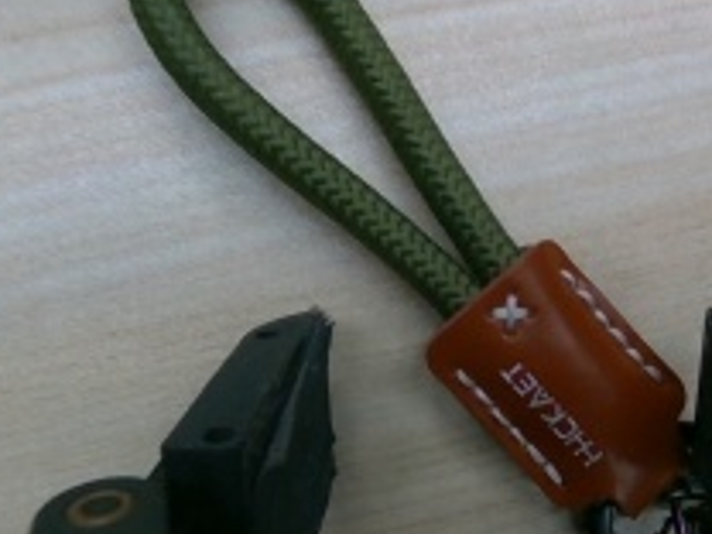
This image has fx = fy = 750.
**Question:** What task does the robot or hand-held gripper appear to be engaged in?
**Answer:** The gripper appears to be positioned near an item on the table, possibly in order to pick it up.

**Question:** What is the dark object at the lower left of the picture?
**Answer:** A gripper finger

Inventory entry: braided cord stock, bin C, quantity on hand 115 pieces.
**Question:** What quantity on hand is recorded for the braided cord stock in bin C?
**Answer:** 115 pieces

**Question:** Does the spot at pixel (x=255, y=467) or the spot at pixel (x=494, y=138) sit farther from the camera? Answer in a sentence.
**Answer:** Comparing how far the spot at pixel (x=255, y=467) and the spot at pixel (x=494, y=138) are from the camera, the farther is the spot at pixel (x=494, y=138).

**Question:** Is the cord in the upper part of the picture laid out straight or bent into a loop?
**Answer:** The cord is bent into a loop.

